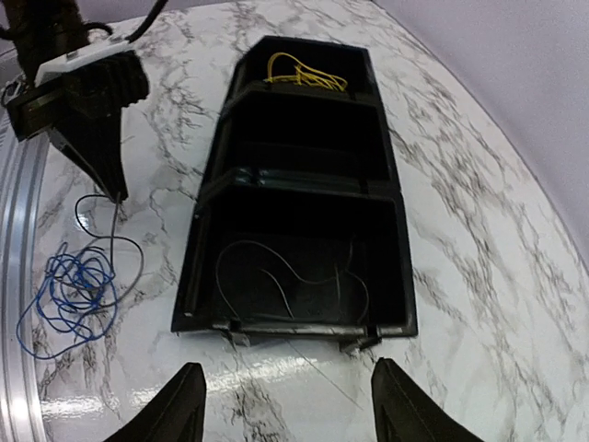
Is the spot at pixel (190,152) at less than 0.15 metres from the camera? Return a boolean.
False

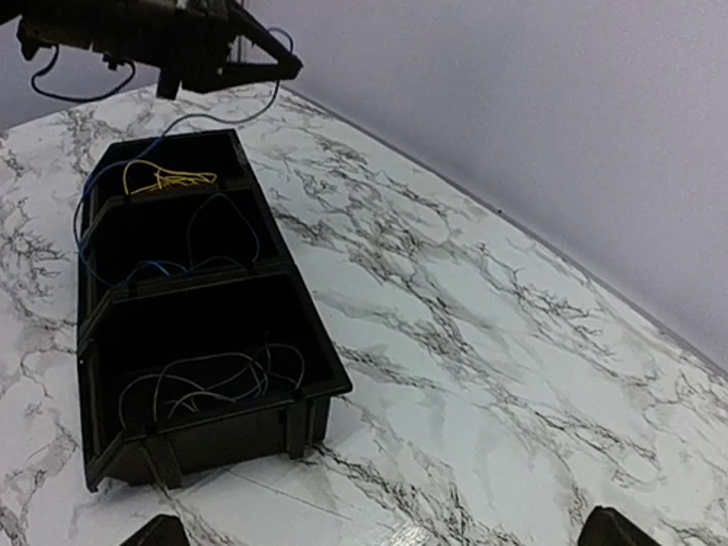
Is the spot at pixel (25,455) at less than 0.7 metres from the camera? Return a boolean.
True

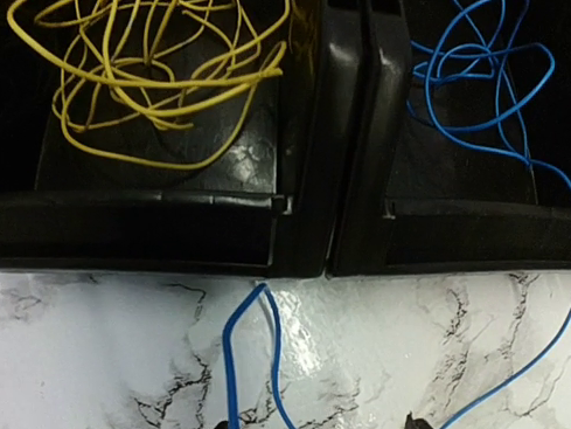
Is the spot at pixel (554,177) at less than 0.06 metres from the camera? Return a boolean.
False

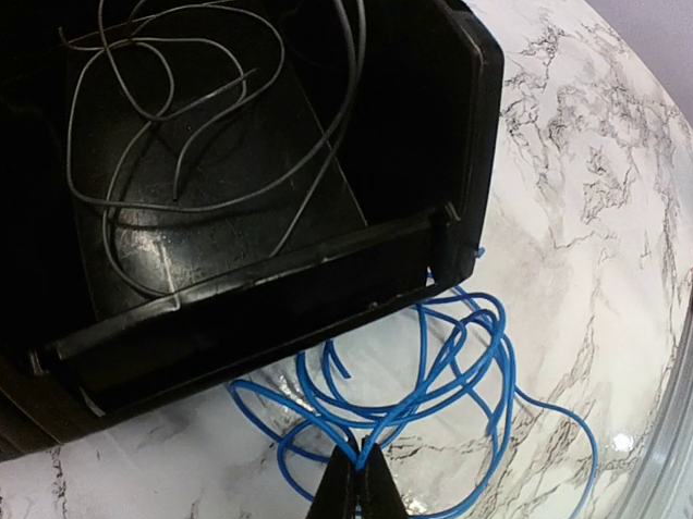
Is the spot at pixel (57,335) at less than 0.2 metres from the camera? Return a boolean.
True

